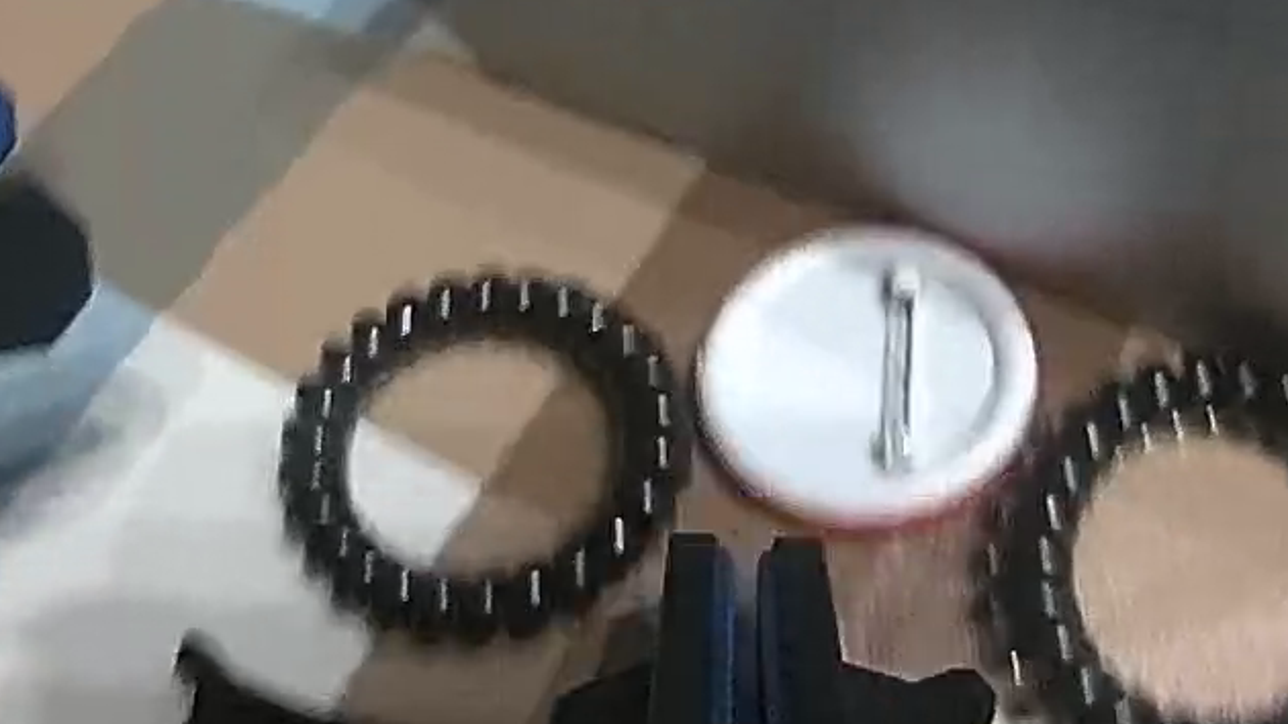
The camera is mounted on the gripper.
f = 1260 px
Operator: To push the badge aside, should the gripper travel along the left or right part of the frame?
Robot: right
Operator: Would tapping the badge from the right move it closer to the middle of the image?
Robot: yes
